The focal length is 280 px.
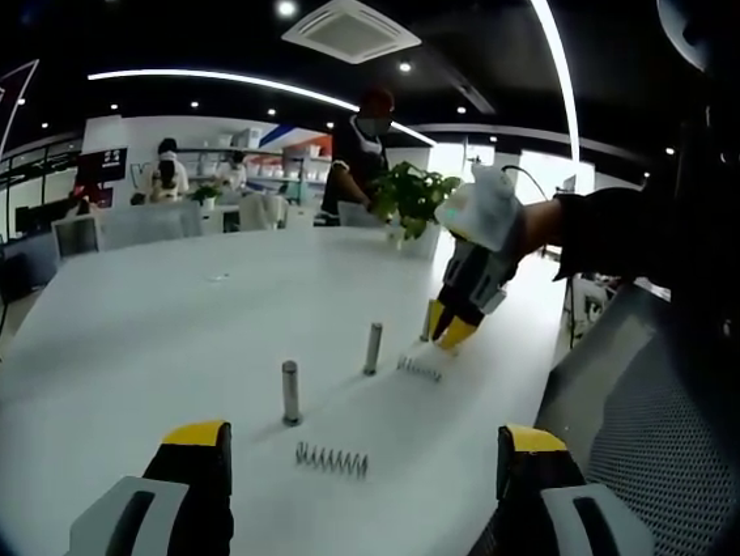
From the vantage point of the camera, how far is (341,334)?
366mm

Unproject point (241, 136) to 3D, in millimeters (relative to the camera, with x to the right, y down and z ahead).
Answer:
(-2227, -2499, 4013)

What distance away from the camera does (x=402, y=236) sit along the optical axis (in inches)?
39.45

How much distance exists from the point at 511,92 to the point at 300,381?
4.468 m

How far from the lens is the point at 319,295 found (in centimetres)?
49.9

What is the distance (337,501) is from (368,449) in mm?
54

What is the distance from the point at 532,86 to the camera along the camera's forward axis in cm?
262.9

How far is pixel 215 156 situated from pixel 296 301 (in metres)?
4.718

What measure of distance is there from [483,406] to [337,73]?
4.464 meters

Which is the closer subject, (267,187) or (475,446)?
(475,446)

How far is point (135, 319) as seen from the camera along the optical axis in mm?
306

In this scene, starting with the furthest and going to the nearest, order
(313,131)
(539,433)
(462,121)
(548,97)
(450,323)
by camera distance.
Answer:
(313,131), (462,121), (548,97), (450,323), (539,433)

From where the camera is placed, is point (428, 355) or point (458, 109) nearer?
point (428, 355)

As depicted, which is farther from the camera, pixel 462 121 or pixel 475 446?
pixel 462 121

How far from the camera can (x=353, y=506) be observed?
5.20 inches

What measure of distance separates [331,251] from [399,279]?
311 millimetres

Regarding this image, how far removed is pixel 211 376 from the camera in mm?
237

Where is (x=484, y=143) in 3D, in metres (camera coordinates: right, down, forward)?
(2.083, -2.526, 4.385)

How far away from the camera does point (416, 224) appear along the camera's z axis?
0.912 m

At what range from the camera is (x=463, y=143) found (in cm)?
465.7

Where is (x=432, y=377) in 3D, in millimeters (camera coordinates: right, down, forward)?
(69, 110, 289)

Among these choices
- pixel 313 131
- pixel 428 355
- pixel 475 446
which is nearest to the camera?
pixel 475 446

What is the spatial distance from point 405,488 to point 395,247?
96.8 cm
